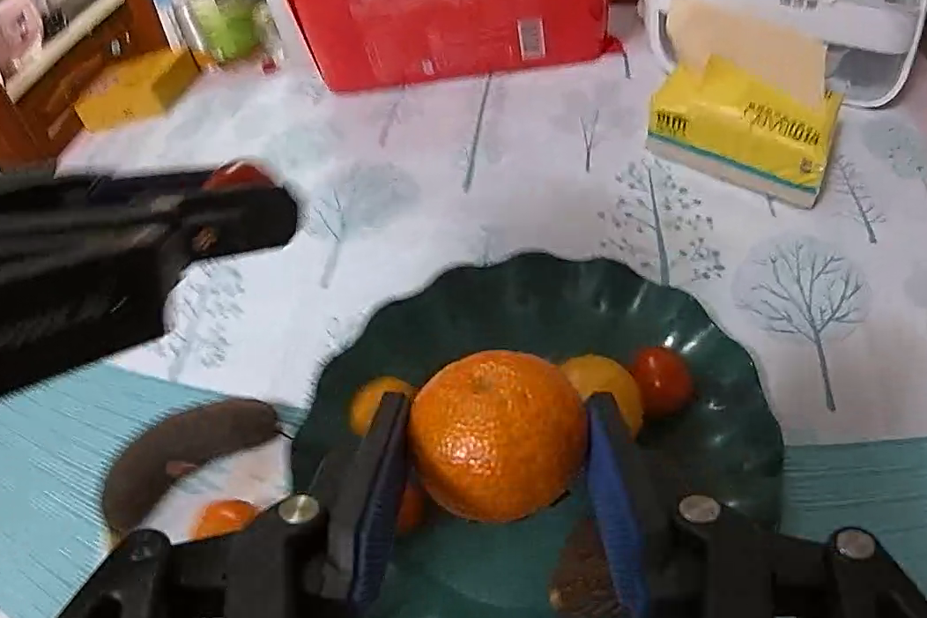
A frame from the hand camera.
Q1. how wide the large orange seen at (496, 432) is, in centimeters?
A1. 3.7 cm

Q2. Find the distance between the large orange seen at (496, 432) and the camera. Report lengths in centimeters.
A2. 10.0 cm

